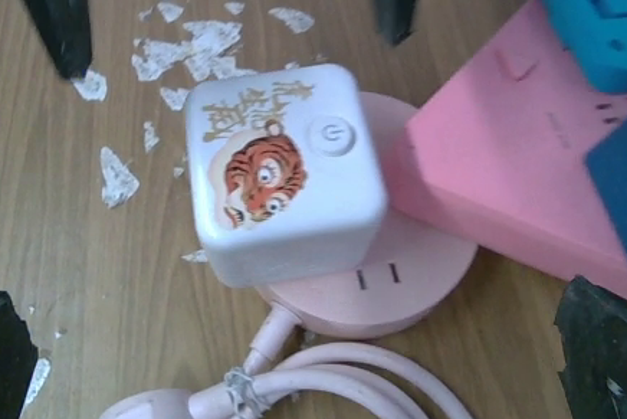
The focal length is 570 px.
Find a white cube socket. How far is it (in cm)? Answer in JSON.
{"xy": [286, 185], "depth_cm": 16.4}
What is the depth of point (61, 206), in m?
0.269
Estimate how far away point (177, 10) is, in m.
0.329
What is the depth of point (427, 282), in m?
0.209
